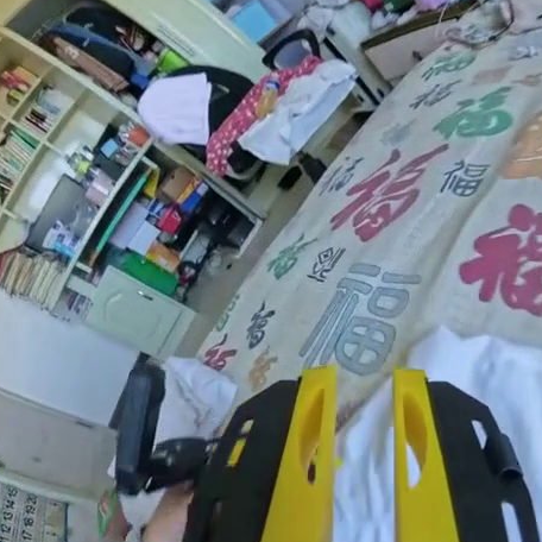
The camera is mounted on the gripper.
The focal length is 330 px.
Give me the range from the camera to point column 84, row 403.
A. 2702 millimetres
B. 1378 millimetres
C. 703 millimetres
A
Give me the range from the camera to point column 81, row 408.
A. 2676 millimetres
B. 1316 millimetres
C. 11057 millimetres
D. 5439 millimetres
A
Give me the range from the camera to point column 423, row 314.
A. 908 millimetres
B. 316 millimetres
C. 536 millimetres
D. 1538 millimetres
B
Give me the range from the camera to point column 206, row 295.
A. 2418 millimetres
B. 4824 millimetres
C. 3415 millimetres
A
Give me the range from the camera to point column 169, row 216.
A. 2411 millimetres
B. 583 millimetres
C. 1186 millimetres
A
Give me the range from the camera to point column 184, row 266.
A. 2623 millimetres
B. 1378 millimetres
A
